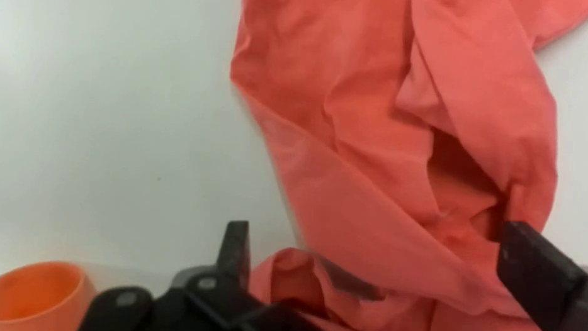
- viewer distance to the spot at (51, 283): 286 mm
- depth to the spot at (573, 243): 244 mm
- distance camera to the spot at (247, 124): 261 mm
- the spot at (448, 207) depth (from camera): 238 mm
